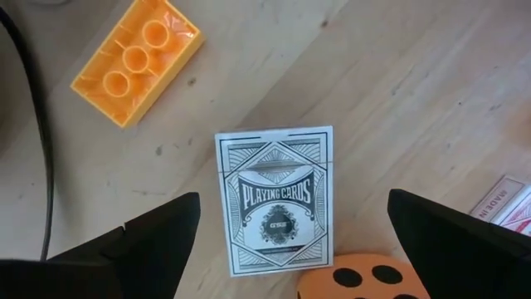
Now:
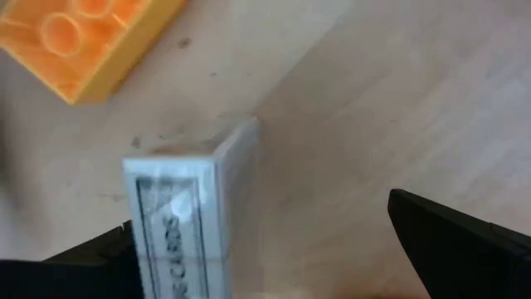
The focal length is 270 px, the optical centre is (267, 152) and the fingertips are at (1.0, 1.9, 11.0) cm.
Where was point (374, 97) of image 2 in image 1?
[323, 108]
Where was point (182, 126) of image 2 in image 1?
[190, 137]
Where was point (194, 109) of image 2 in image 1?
[199, 125]
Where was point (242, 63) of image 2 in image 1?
[231, 93]
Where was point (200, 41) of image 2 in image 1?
[201, 80]
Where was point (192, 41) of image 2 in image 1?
[197, 80]
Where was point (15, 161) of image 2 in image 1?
[68, 169]
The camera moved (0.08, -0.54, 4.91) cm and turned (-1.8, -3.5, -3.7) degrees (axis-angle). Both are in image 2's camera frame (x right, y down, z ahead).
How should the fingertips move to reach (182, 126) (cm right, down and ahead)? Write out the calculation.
Match in image 1: (190, 137)
Lens distortion: small
Without the rotation = (190, 137) rotated by (1.8, 3.5, 3.7) degrees = (209, 124)
Disparity in x = 209 - 182 = 27 px
Pixels from centre = 209 - 267 = -58 px
Depth = (focal length × move right - pixels from centre × move ahead) / disparity = (270 × 0.08 - (-58) × 4.91) / 27 = (21.6 - (-284.78)) / 27 = 306.38 / 27 = 11.3 cm
Right of the camera = (x - centre x) × depth / focal length = (182 - 267) × 11.3 / 270 = -3.6 cm
Down from the camera = (y - centre y) × depth / focal length = (126 - 152) × 11.3 / 270 = -1.1 cm
From the fingertips = (right, down, depth) - fingertips = (-3.6, -1.1, 11.3) - (1.0, 1.9, 11.0) = (-4.6, -3.0, 0.3) cm
If I closed now, would that point be between the fingertips? no
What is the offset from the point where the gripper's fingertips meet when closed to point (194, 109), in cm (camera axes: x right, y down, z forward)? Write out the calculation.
Match in image 1: (199, 125)
Lens distortion: small
Without the rotation = (199, 125) rotated by (1.8, 3.5, 3.7) degrees = (218, 113)
Disparity in x = 218 - 194 = 24 px
Pixels from centre = 218 - 267 = -49 px
Depth = (focal length × move right - pixels from centre × move ahead) / disparity = (270 × 0.08 - (-49) × 4.91) / 24 = (21.6 - (-240.59)) / 24 = 262.19 / 24 = 10.9 cm
Right of the camera = (x - centre x) × depth / focal length = (194 - 267) × 10.9 / 270 = -2.9 cm
Down from the camera = (y - centre y) × depth / focal length = (109 - 152) × 10.9 / 270 = -1.7 cm
From the fingertips = (right, down, depth) - fingertips = (-2.9, -1.7, 10.9) - (1.0, 1.9, 11.0) = (-3.9, -3.6, -0.1) cm
If I closed now, would that point be between the fingertips? no
